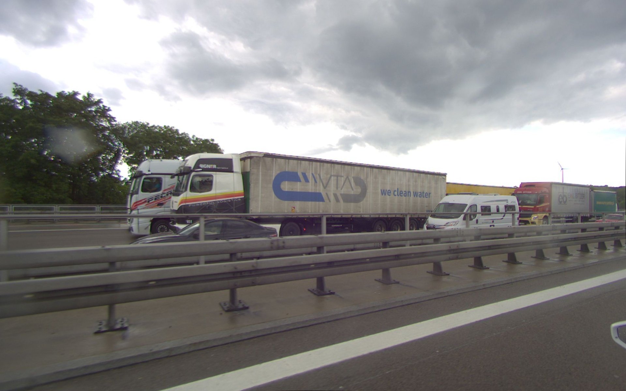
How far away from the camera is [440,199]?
57.4ft

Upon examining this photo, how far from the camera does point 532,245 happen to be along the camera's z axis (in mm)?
7663

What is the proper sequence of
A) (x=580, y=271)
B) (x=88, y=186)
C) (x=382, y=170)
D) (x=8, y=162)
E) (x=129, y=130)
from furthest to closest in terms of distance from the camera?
(x=129, y=130)
(x=88, y=186)
(x=8, y=162)
(x=382, y=170)
(x=580, y=271)

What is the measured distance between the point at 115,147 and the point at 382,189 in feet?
126

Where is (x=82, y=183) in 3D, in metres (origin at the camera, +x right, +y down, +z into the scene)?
(-25.40, -1.51, 34.99)

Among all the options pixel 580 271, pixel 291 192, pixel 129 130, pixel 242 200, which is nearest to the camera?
pixel 580 271

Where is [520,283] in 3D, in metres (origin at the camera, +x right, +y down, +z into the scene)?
(3.61, 1.46, 5.66)

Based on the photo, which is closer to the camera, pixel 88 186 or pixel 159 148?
pixel 88 186

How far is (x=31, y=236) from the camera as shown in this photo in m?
15.2

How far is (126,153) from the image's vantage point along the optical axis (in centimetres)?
4886

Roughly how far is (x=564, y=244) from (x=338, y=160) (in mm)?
9877

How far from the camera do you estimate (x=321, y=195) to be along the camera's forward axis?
16200mm

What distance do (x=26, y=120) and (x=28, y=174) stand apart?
566 cm

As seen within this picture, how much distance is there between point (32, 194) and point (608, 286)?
41.7 m

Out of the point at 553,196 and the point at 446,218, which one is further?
the point at 553,196

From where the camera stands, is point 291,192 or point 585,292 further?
point 291,192

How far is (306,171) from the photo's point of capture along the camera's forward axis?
15728mm

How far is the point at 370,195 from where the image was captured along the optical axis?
1795 cm

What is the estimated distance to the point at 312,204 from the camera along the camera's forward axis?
15905mm

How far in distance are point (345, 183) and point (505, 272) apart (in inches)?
444

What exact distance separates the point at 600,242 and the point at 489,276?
747 centimetres

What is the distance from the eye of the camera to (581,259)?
7.90 m

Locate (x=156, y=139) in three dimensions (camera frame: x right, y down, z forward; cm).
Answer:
(-2266, -794, 4576)
